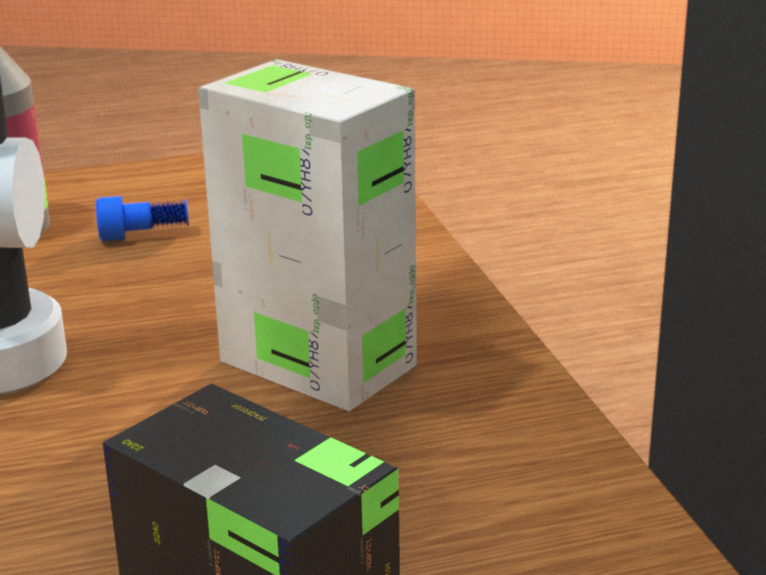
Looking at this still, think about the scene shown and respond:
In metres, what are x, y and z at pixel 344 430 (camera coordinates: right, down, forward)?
(-0.021, 0.077, 0.725)

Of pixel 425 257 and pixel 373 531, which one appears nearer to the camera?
pixel 373 531

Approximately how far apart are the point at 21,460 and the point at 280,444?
19.9cm

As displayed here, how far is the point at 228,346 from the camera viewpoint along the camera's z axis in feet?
2.574

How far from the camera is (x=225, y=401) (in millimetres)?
603

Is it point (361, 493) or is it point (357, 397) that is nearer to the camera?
point (361, 493)

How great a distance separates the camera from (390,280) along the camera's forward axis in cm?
74.0

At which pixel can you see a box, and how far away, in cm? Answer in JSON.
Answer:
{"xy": [313, 228], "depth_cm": 70.5}

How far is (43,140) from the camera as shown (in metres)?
2.956

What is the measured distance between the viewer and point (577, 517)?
651 millimetres

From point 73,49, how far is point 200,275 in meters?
2.870

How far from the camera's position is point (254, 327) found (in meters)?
0.763

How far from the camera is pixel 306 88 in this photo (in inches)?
28.14

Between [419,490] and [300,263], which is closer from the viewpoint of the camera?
[419,490]

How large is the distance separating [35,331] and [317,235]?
0.591 feet

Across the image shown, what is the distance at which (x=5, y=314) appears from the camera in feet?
2.494

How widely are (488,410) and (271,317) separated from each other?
13.2 cm

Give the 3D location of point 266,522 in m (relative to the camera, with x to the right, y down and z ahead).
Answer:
(-0.046, 0.091, 0.521)
